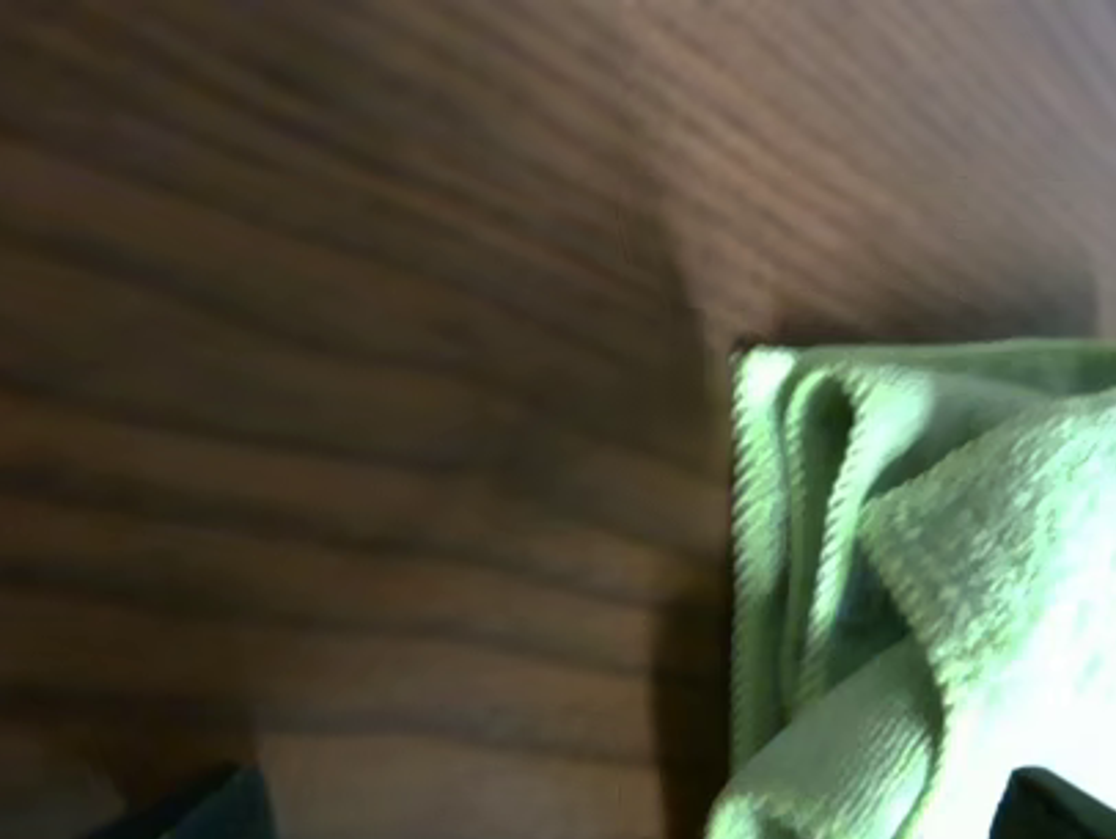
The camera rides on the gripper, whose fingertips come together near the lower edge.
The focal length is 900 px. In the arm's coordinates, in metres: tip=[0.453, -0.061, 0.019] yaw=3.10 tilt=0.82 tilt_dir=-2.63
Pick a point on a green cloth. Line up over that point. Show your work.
Green cloth: at (979, 510)
Where the gripper would land: (464, 742)
Error right in the picture ≈ 0.068 m
Error up in the picture ≈ 0.030 m
Picture right, in the arm's axes = (cos(yaw), sin(yaw)) = (cos(3.10), sin(3.10)) = (-0.999, 0.042)
Picture up, in the arm's axes = (-sin(yaw), cos(yaw)) = (-0.042, -0.999)
Move = error right × picture right + error up × picture up = 0.068 × (-0.999, 0.042) + 0.030 × (-0.042, -0.999) = (-0.069, -0.027) m
Target = tip + move = (0.453, -0.061) + (-0.069, -0.027) = (0.384, -0.088) m
Length of the move = √((-0.069)² + (-0.027)²) = 0.074 m
Lined up before moving (within 0.02 m)? 0.074 ≥ 0.02, so no
